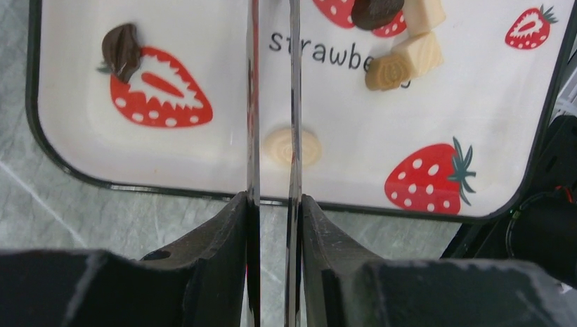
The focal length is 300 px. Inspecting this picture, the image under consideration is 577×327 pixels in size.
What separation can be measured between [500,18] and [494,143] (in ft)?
0.32

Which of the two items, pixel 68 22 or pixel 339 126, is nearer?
pixel 68 22

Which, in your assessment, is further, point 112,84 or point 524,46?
point 524,46

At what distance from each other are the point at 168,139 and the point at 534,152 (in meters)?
0.29

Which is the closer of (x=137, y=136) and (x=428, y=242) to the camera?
(x=137, y=136)

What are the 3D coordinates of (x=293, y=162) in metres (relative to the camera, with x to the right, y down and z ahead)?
(0.003, 0.000, 0.204)

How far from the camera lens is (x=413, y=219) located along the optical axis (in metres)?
0.25

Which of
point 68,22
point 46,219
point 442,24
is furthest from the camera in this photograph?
point 442,24

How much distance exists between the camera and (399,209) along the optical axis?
8.91 inches

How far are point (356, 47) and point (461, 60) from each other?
8.8 centimetres

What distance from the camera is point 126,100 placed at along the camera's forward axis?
0.18 m

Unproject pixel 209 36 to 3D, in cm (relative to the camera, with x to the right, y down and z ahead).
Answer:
(-4.8, -7.7, 18.3)

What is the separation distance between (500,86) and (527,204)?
0.10m

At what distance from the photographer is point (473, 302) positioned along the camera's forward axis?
0.03m

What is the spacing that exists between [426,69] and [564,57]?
13.0 centimetres

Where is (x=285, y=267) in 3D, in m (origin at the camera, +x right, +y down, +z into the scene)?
(-0.002, 0.079, 0.230)

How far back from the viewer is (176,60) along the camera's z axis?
18.1 centimetres

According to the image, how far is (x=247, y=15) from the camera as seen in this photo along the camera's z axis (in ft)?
0.61

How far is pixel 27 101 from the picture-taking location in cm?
15.5

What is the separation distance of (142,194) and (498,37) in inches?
11.23

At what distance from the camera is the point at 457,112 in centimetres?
23.6

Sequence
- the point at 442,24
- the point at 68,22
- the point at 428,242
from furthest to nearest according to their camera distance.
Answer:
the point at 428,242 > the point at 442,24 > the point at 68,22

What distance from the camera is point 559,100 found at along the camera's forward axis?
261 millimetres
